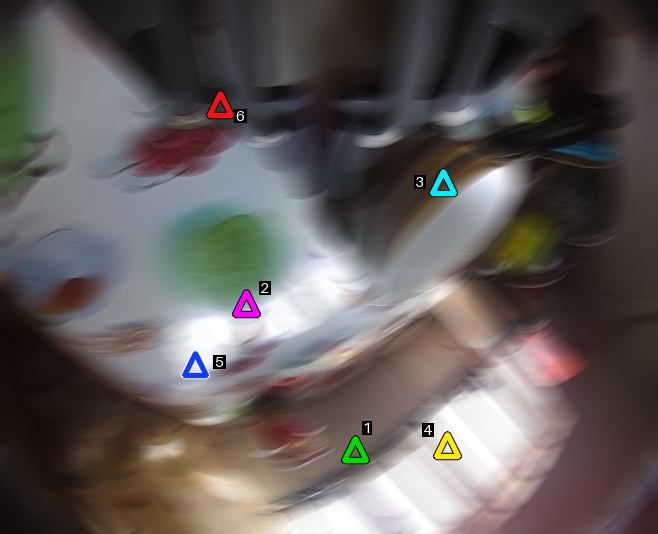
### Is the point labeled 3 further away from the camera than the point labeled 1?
no

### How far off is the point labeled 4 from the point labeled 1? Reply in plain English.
Straight-line distance, the point labeled 1 to the point labeled 4: 11 in.

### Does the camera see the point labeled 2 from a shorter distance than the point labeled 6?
no

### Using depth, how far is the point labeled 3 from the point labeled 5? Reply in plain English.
The 3D distance between the point labeled 3 and the point labeled 5 comes to 10 in.

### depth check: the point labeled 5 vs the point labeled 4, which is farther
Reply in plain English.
Of the point labeled 5 and the point labeled 4, the camera is farther from the point labeled 4.

